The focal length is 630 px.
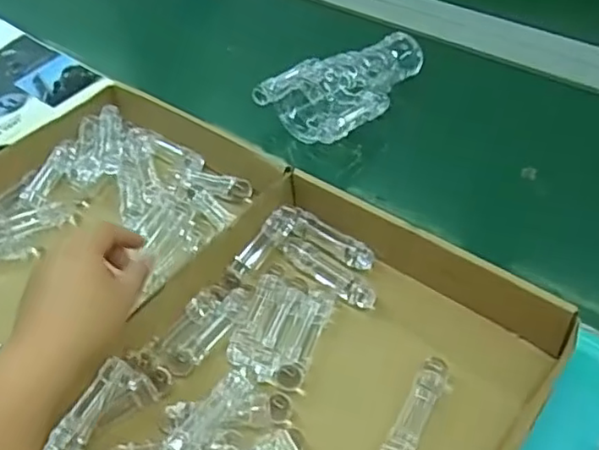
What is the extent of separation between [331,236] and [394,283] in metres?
0.083

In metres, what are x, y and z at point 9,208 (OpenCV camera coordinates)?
(-0.294, -0.017, 0.641)

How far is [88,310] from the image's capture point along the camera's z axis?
0.416 meters

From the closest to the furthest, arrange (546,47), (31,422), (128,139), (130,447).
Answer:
(31,422) → (130,447) → (128,139) → (546,47)

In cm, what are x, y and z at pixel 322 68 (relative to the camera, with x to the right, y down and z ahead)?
(2.6, -17.1, 69.3)

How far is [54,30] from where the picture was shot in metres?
1.145

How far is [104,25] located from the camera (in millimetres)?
1128

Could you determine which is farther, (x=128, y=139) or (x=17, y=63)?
(x=17, y=63)

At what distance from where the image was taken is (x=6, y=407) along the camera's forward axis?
36.6 cm

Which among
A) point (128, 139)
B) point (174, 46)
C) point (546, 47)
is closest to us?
point (128, 139)

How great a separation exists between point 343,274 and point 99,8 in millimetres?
814

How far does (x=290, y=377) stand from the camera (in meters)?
0.480

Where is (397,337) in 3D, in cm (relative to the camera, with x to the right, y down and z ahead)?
(7.9, 9.1, 51.3)

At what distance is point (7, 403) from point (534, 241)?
91.4cm

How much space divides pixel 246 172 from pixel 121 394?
0.248 meters

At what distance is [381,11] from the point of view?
1038 millimetres

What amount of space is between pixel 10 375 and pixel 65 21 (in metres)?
0.918

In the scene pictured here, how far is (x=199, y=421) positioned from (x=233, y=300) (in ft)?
0.384

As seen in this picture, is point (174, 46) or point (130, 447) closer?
point (130, 447)

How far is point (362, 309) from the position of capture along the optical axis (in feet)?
1.724

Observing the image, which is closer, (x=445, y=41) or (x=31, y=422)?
(x=31, y=422)

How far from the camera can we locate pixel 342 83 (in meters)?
0.682

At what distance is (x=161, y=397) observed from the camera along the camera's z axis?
49.1cm
